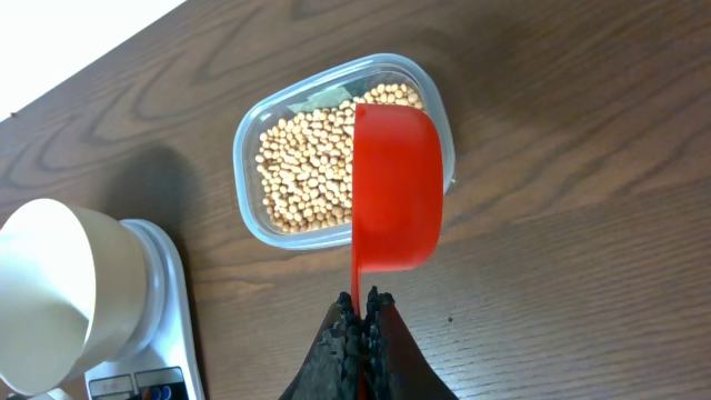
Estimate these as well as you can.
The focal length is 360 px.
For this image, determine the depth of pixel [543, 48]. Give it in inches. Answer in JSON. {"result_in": 10.6}
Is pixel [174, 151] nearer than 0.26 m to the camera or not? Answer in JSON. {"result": false}
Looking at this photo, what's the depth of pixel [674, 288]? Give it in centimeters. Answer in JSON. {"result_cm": 22.6}
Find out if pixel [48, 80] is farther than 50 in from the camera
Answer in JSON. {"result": false}
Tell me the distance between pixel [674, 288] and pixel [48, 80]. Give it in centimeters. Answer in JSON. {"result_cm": 72.2}
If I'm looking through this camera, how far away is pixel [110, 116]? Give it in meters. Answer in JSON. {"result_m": 0.458}
